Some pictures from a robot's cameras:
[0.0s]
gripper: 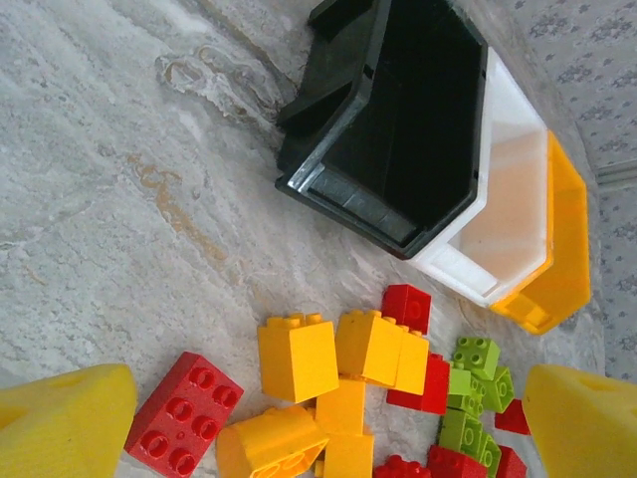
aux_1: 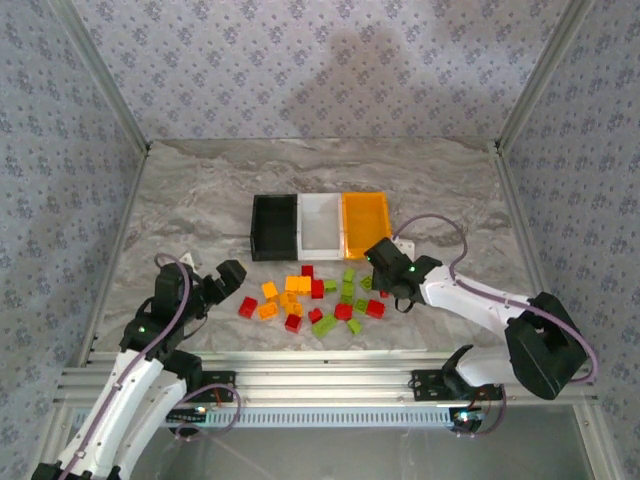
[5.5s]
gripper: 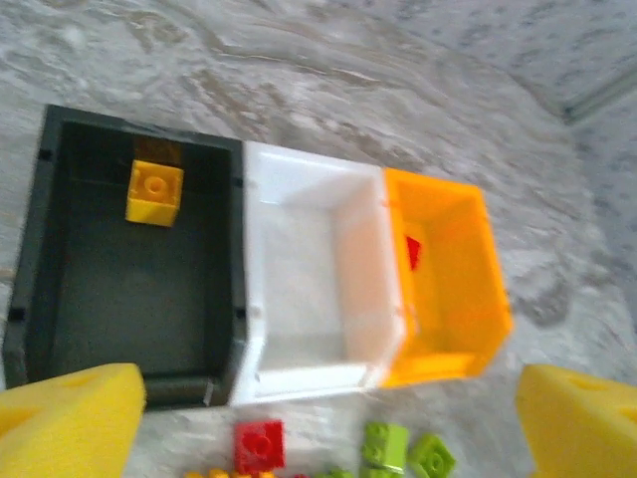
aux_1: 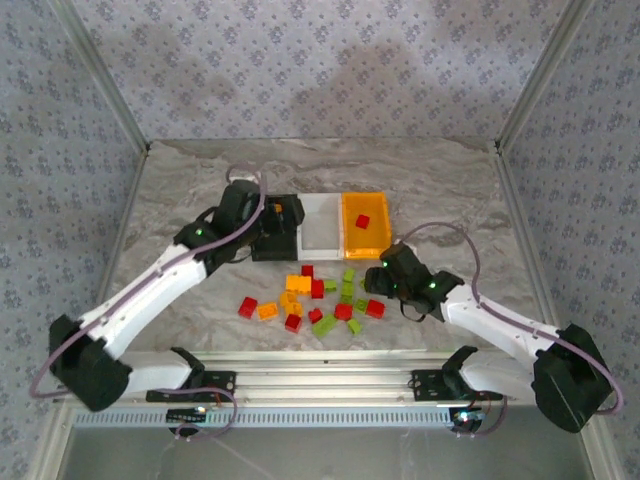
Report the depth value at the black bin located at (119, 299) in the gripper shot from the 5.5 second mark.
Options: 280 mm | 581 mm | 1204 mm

280 mm

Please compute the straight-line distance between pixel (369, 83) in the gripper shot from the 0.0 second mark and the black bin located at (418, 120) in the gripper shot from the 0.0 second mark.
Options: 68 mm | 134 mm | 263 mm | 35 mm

134 mm

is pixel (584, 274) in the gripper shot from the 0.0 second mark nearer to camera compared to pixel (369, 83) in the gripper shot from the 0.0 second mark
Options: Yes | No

No

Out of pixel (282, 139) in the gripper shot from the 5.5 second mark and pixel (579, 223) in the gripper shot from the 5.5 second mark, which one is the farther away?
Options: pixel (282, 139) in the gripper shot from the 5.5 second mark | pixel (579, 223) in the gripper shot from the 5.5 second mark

pixel (579, 223) in the gripper shot from the 5.5 second mark

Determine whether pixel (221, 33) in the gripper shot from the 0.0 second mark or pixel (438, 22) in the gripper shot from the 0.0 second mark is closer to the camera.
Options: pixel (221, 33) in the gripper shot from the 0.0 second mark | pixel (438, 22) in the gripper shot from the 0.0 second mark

pixel (221, 33) in the gripper shot from the 0.0 second mark

